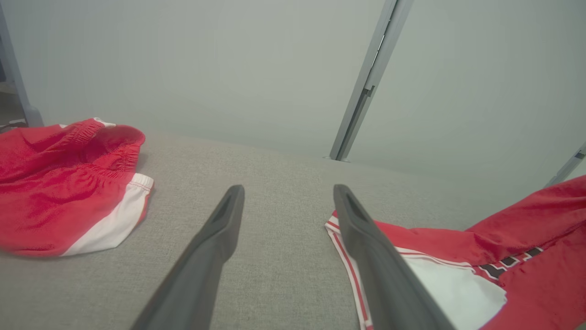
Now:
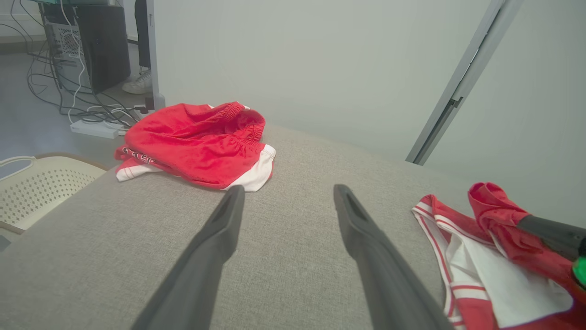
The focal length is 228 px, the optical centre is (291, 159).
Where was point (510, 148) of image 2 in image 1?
[420, 130]
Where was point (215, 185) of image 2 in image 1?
[47, 253]
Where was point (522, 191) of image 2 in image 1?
[434, 167]
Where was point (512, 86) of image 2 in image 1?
[416, 72]
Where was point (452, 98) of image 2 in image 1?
[365, 87]
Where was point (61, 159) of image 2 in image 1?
out of view
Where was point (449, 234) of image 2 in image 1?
hidden
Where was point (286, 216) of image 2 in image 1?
[157, 277]
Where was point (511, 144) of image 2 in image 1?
[421, 127]
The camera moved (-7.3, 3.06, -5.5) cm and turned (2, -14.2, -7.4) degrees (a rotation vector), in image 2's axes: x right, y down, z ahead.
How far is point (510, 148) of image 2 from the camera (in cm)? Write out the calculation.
Match in image 1: (420, 130)
Lens distortion: too large to triangulate
Depth ≈ 69.4 cm
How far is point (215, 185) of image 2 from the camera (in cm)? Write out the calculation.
Match in image 1: (47, 253)
Lens distortion: too large to triangulate
Depth ≈ 28.2 cm
